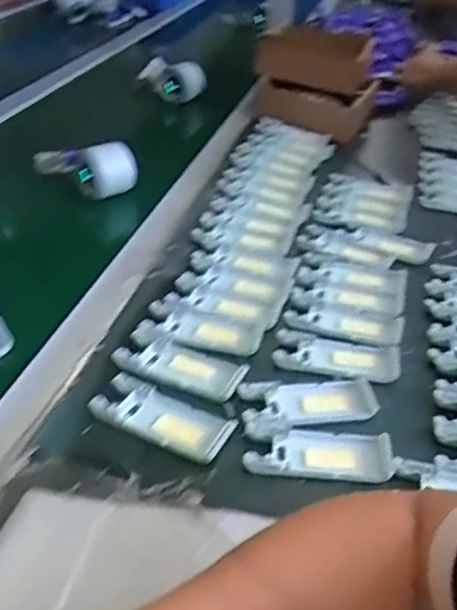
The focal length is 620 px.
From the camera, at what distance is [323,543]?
29.7cm

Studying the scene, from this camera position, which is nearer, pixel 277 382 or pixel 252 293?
pixel 277 382

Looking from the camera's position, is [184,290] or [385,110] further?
[385,110]

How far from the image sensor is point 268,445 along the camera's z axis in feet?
1.491

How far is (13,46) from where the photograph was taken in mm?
1456

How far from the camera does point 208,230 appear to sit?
69.3 cm

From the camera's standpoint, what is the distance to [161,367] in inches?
20.15

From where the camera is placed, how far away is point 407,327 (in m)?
0.569

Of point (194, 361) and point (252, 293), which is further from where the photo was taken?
point (252, 293)

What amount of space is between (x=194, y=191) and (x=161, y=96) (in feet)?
1.235

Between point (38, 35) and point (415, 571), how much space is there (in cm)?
148.2

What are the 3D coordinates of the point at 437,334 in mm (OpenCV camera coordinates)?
(189, 26, 555)

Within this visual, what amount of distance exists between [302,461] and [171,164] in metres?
0.814

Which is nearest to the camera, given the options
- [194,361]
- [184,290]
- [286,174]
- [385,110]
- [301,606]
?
[301,606]

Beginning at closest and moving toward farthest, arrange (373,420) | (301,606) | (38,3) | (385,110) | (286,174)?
(301,606)
(373,420)
(286,174)
(385,110)
(38,3)

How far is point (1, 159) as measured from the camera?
1.725 m

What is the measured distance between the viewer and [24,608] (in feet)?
1.144

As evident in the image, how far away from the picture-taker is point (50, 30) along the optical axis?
4.846 ft

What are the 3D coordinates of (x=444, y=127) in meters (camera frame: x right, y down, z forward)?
(0.340, -0.279, 0.974)

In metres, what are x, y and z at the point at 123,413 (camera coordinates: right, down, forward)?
(-0.079, 0.082, 0.472)

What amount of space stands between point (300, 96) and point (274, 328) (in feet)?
1.597

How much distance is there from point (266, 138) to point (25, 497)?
651 mm

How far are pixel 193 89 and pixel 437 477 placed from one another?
0.786 meters
